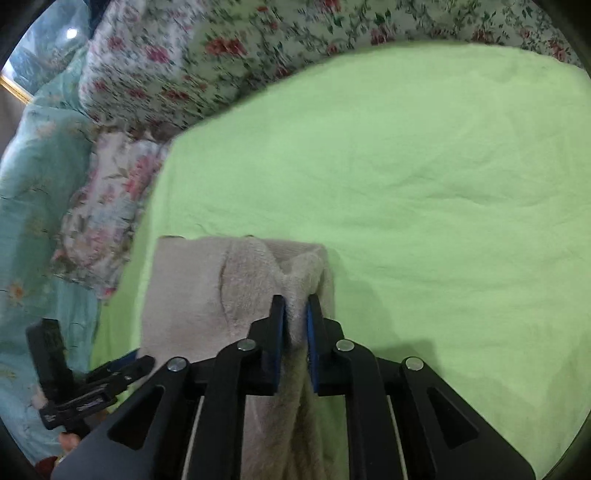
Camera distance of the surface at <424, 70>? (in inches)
Its depth is about 5.5 inches.
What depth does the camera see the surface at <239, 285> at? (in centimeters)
Somewhere near 14.0 centimeters.
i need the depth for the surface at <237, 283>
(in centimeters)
I'd estimate 14.1 centimeters.
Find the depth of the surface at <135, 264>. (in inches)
Close to 14.6 inches.
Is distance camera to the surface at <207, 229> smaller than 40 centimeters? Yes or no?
Yes.
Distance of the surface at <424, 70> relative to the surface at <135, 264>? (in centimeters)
Roughly 53.5 centimeters in a straight line.
